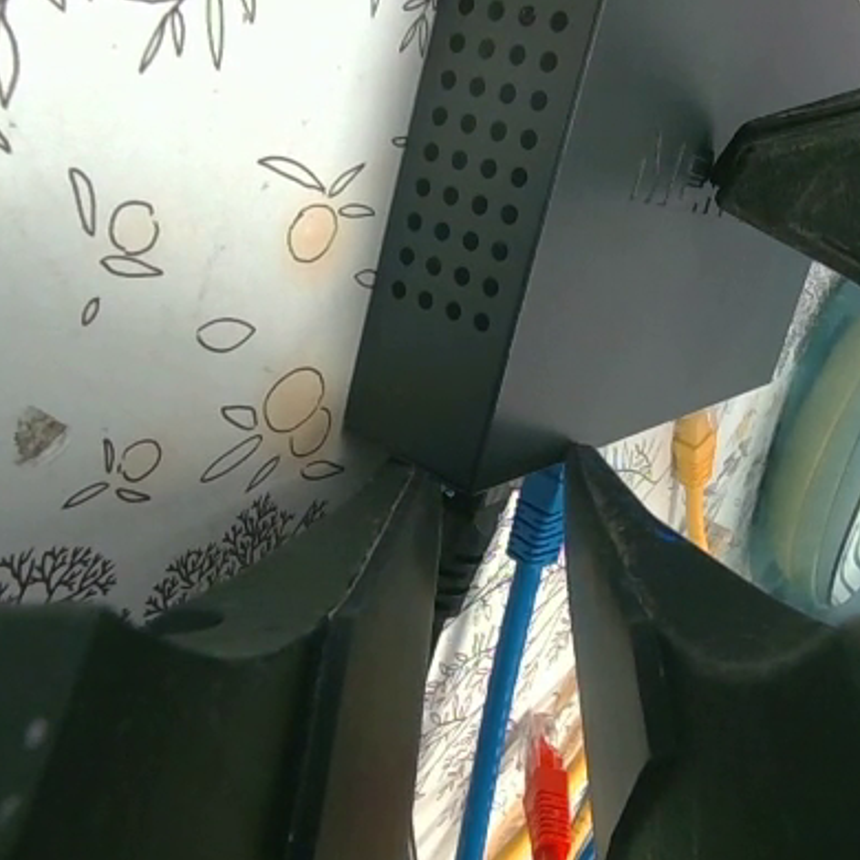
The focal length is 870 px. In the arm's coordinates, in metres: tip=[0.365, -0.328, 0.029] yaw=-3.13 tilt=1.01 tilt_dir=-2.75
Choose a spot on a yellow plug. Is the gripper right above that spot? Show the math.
Yellow plug: pixel (695, 435)
Going straight down, the gripper lands at: (497, 461)
Error right in the picture: about 0.122 m
Error up in the picture: about -0.073 m, ignoring height (the point only appears above the landing spot because of the viewpoint)
Picture right, in the arm's axes = (cos(yaw), sin(yaw)) = (cos(-3.13), sin(-3.13)) = (-1.000, -0.012)
Picture up, in the arm's axes = (-sin(yaw), cos(yaw)) = (0.012, -1.000)
Move = error right * picture right + error up * picture up = 0.122 * (-1.000, -0.012) + (-0.073) * (0.012, -1.000) = (-0.123, 0.072) m
New position = tip + move = (0.365, -0.328) + (-0.123, 0.072) = (0.242, -0.256) m
Distance to move = sqrt((-0.123)^2 + 0.072^2) = 0.143 m
Lined up (within 0.02 m)? 0.143 >= 0.02, so no
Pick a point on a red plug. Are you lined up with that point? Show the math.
Red plug: pixel (545, 799)
Going straight down, the gripper lands at: (497, 461)
Error right in the picture: about 0.020 m
Error up in the picture: about -0.127 m
Picture right, in the arm's axes = (cos(yaw), sin(yaw)) = (cos(-3.13), sin(-3.13)) = (-1.000, -0.012)
Picture up, in the arm's axes = (-sin(yaw), cos(yaw)) = (0.012, -1.000)
Move = error right * picture right + error up * picture up = 0.020 * (-1.000, -0.012) + (-0.127) * (0.012, -1.000) = (-0.022, 0.127) m
New position = tip + move = (0.365, -0.328) + (-0.022, 0.127) = (0.343, -0.201) m
Distance to move = sqrt((-0.022)^2 + 0.127^2) = 0.129 m
Lined up (within 0.02 m)? 0.129 >= 0.02, so no
